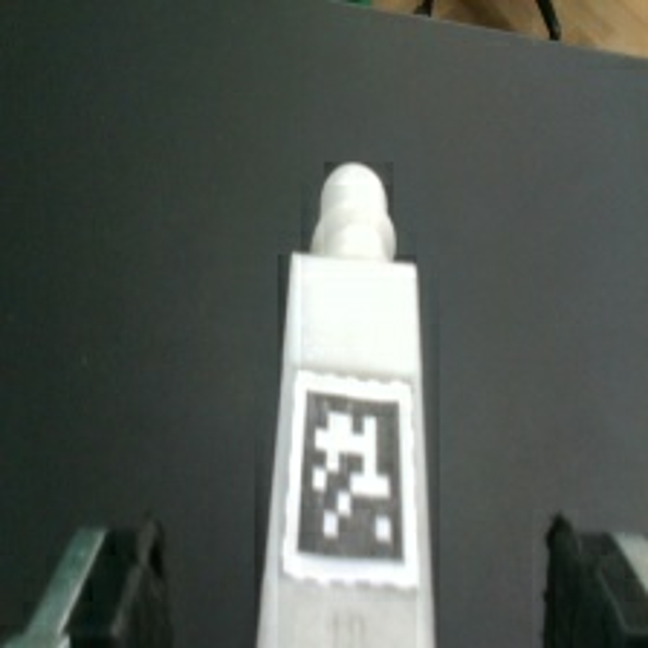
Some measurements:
distance camera the spot at pixel x=377, y=186
Give it in cm.
Answer: 13.0 cm
How far back from the lens is the spot at pixel x=484, y=270 (cm)?
Answer: 14.9 cm
Okay, the spot at pixel x=186, y=270 versus the spot at pixel x=308, y=27: which one's closer to the camera?
Answer: the spot at pixel x=186, y=270
